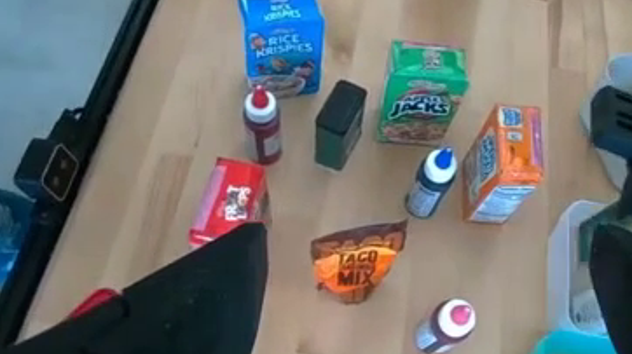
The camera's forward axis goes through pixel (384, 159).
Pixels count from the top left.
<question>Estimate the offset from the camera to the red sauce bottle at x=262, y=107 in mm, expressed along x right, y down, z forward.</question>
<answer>(-106, -41, 507)</answer>
